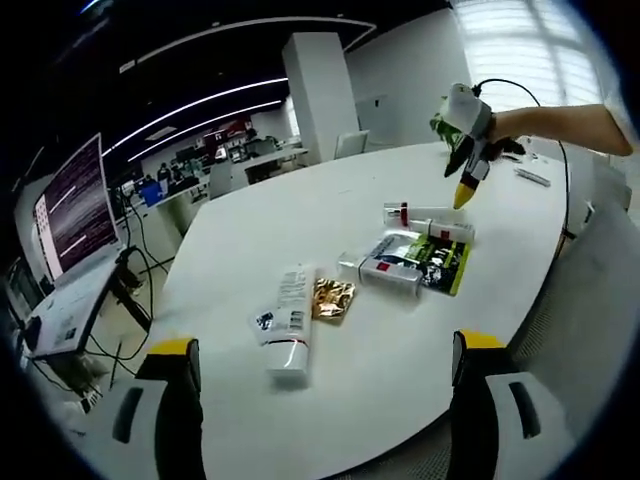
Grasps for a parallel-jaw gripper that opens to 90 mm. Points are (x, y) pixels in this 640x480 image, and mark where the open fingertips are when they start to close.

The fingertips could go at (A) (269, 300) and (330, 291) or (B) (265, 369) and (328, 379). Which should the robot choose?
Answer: A

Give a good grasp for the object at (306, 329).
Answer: [[262, 336], [327, 311]]

